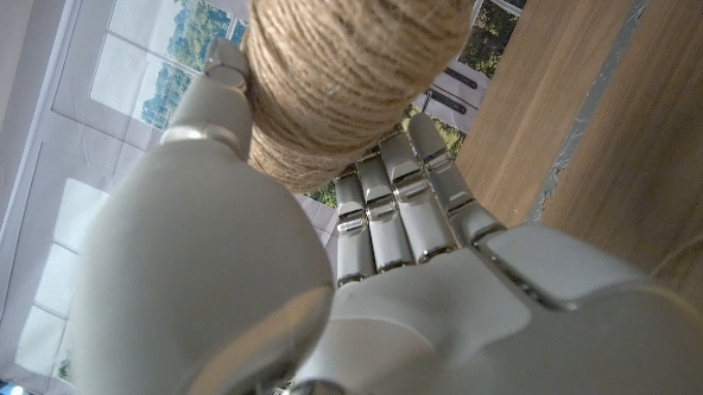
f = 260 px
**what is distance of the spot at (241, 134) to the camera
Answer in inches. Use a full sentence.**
From where the picture was taken, the spot at (241, 134) is about 3.1 inches away.

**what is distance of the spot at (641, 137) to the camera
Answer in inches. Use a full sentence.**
From where the picture was taken, the spot at (641, 137) is about 7.9 inches away.

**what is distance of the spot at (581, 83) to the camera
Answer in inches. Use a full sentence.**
From where the picture was taken, the spot at (581, 83) is about 11.0 inches away.

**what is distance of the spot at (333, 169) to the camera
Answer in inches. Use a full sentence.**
From where the picture was taken, the spot at (333, 169) is about 4.6 inches away.

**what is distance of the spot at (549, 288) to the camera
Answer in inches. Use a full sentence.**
From where the picture was taken, the spot at (549, 288) is about 2.2 inches away.

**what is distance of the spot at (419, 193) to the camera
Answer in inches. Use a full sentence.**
From where the picture was taken, the spot at (419, 193) is about 4.5 inches away.

